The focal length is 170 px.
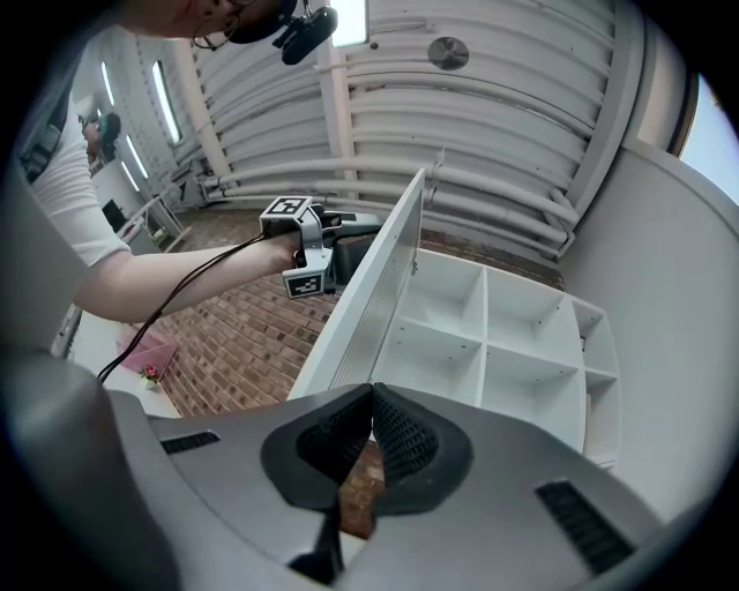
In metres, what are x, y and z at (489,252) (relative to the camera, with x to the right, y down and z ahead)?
(0.929, -0.324, 1.226)

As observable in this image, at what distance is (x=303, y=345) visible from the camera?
88.4 cm

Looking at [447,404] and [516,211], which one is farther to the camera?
[516,211]

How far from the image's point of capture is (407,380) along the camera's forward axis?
64.1cm

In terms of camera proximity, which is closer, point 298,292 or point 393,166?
point 298,292

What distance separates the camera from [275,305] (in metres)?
1.050

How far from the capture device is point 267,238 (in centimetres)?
25.2

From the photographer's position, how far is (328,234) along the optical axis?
0.256 meters

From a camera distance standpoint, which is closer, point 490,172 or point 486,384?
point 486,384

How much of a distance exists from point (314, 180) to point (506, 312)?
184.3cm

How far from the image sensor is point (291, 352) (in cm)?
86.2

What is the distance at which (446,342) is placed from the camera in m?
0.543

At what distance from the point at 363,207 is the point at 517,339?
148.0 cm

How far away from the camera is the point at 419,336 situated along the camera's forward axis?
22.73 inches

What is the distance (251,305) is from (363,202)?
1199 mm

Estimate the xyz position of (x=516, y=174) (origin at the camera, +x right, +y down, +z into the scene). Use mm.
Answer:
(1189, -974, 1026)

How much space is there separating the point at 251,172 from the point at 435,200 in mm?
1969
